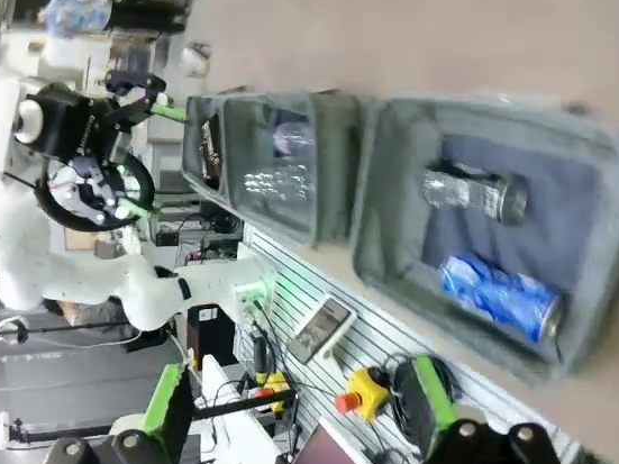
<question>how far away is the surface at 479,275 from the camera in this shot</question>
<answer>Approximately 38.3 centimetres.</answer>
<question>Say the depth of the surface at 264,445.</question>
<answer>Approximately 97.6 centimetres.</answer>
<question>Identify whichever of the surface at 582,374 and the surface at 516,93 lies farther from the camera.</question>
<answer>The surface at 516,93.</answer>
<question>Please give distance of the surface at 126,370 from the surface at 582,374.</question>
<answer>Approximately 443.4 centimetres.</answer>
